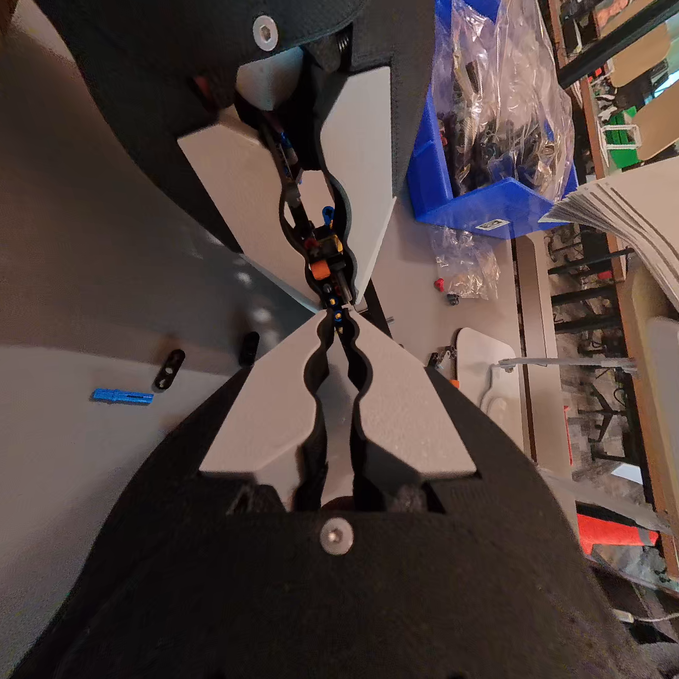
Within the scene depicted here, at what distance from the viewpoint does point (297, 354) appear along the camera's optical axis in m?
0.100

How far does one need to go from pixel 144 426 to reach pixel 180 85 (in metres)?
0.148

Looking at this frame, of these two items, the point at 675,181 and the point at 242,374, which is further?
the point at 675,181

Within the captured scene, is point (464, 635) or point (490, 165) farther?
point (490, 165)

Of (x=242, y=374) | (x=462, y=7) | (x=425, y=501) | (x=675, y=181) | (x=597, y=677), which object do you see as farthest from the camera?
(x=462, y=7)

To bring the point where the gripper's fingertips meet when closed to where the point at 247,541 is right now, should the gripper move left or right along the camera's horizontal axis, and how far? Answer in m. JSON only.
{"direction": "left", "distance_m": 0.016}

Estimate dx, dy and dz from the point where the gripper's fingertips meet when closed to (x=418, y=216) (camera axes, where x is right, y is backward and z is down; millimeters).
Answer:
(88, -165, -123)

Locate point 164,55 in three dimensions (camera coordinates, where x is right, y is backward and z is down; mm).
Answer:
(-41, -67, -67)

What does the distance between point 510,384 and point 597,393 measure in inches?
159.87

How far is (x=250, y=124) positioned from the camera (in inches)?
4.07

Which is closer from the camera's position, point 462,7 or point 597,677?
point 597,677

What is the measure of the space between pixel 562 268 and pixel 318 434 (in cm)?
175.7

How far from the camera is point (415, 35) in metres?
0.080

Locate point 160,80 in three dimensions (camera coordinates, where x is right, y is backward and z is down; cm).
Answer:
(-4.6, -7.2, -6.6)

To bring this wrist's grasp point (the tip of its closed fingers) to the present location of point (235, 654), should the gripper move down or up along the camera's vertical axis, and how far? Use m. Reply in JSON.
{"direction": "down", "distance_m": 0.057}

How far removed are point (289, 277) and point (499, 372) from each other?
0.369 meters

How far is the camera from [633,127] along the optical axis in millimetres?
1521

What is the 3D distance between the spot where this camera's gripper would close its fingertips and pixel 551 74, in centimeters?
31.8

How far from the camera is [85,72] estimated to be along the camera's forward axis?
0.068m

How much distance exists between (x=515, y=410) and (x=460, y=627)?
0.445 metres

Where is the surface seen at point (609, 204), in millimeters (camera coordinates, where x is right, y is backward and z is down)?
(234, -247, -117)

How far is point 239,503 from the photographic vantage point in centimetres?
5.8

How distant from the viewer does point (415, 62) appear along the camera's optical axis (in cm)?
8.4

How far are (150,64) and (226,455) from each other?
95mm

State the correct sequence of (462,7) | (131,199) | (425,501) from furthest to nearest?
1. (462,7)
2. (131,199)
3. (425,501)

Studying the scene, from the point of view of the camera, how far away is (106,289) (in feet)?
0.485

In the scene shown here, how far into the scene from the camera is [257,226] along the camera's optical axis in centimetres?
10.7
